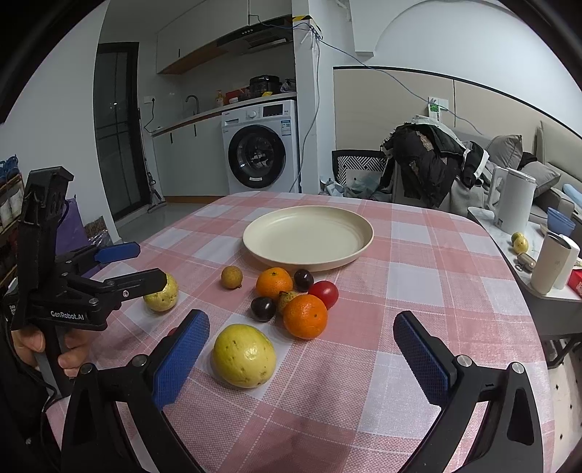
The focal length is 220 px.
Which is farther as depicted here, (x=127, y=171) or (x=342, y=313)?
(x=127, y=171)

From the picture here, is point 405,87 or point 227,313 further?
point 405,87

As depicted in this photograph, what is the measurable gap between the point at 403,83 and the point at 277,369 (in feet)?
6.890

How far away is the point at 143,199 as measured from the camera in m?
2.192

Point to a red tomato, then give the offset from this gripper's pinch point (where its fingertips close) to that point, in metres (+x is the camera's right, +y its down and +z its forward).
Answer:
(325, 293), offset (0.024, 0.008, 0.098)

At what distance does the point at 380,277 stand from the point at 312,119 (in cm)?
149.7

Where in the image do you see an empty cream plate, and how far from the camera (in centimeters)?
[307, 236], 38.4 centimeters

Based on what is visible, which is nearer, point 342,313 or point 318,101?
point 342,313

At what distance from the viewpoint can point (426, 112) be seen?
139.3cm

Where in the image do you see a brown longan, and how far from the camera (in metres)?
(231, 277), 0.267 metres

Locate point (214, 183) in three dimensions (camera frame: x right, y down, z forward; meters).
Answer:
(-0.882, -0.684, 2.083)

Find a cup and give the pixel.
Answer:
[552, 263]

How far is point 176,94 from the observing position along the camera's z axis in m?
2.061

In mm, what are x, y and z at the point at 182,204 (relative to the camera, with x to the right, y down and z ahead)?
(-1418, -547, 2343)

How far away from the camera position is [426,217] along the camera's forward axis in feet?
1.478

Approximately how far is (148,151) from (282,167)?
6.157 feet

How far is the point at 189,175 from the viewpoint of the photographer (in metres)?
2.148

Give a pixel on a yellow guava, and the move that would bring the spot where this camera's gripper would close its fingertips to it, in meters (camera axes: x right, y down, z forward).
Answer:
[243,355], offset (-0.043, 0.040, 0.016)

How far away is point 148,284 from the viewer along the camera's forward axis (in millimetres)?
151

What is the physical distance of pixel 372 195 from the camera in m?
1.740

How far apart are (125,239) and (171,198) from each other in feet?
3.112

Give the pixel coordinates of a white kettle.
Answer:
(513,202)

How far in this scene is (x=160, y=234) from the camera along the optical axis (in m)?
0.440
